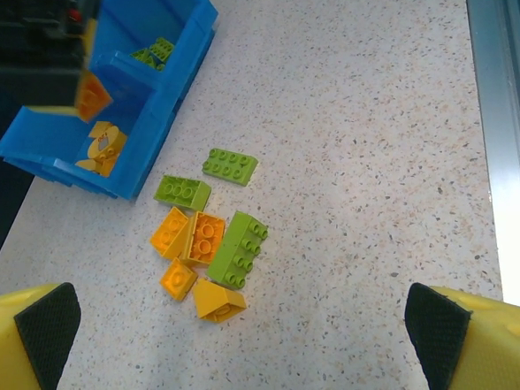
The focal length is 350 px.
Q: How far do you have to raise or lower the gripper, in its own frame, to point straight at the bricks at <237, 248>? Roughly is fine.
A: down by 0.12 m
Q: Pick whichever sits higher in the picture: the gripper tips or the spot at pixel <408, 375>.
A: the gripper tips
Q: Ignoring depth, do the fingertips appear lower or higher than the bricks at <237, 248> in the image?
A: lower
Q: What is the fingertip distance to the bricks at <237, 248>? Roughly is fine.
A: 0.21 m
